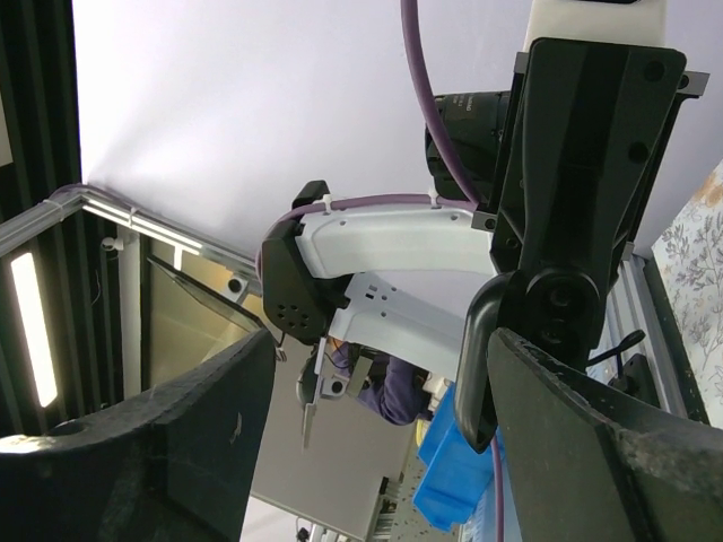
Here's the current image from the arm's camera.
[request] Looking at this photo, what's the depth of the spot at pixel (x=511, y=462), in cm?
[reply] 11.9 centimeters.
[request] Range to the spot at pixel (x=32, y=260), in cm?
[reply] 250.7 centimeters.
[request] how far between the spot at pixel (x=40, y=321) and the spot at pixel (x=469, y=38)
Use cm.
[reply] 288.6 centimeters.
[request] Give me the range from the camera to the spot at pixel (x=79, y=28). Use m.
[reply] 0.775 meters.
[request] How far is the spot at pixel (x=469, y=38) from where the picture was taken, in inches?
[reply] 24.0 inches.
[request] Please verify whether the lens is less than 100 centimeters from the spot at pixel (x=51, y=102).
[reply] No.
